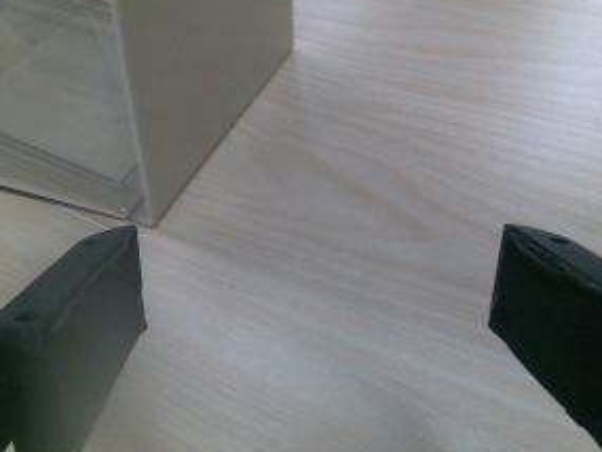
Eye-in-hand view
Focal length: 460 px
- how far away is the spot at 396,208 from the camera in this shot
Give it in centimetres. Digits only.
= 18.3
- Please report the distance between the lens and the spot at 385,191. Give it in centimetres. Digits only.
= 18.8
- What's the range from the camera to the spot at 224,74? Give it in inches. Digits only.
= 7.4
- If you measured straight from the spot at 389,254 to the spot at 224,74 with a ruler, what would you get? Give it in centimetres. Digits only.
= 9.8
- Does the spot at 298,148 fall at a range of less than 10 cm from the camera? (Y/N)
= N
